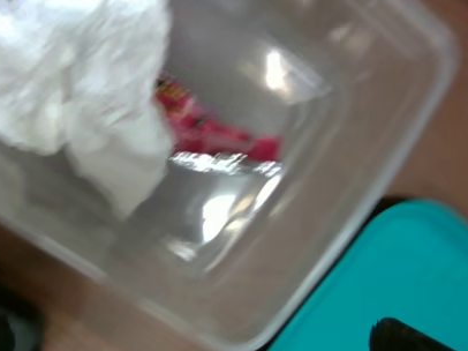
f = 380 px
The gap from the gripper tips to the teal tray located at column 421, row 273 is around 280 millimeters.
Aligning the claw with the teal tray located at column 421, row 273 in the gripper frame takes 186 millimeters to the right and 114 millimeters down.
